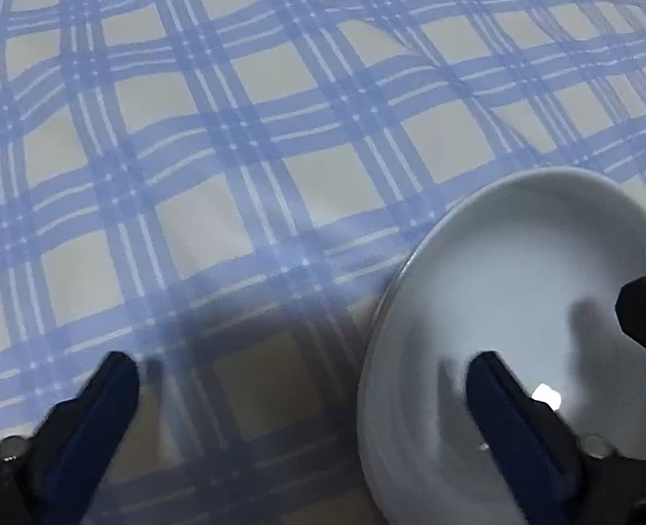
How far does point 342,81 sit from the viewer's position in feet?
0.55

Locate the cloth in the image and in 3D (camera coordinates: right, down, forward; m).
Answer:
(239, 144), at (-0.030, -0.043, 0.154)

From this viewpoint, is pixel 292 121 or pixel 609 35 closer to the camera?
pixel 292 121

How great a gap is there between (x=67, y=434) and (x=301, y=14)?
18.8 centimetres

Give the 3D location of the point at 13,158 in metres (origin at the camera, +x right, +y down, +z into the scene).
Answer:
(-0.129, -0.042, 0.145)

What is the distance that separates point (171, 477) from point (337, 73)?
16.5 cm

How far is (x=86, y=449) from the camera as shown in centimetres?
7.7

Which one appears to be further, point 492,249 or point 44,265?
point 44,265

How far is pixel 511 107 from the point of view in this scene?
0.18m

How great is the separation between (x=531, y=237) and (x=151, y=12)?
0.619ft

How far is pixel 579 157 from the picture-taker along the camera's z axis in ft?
0.58

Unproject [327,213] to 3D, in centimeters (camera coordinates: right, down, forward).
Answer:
(0.1, -1.7, 15.0)

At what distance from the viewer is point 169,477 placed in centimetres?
12.4

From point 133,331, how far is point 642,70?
0.32 meters

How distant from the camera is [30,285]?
5.29 inches

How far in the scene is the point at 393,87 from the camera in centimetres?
16.8

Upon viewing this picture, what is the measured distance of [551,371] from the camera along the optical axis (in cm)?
13.2
